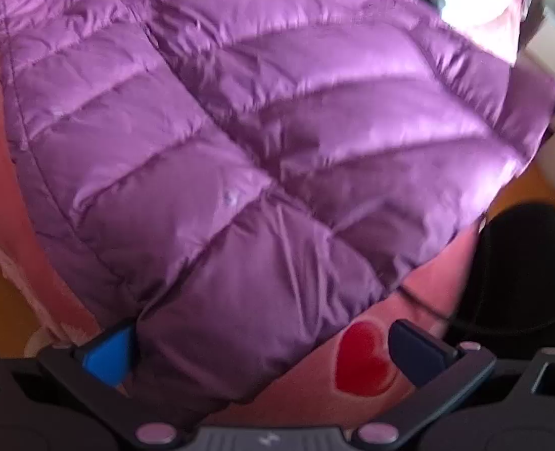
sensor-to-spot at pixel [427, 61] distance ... 11.6 inches
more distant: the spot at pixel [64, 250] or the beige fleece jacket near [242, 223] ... No beige fleece jacket in view
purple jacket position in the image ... [250, 92]
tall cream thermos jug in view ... No
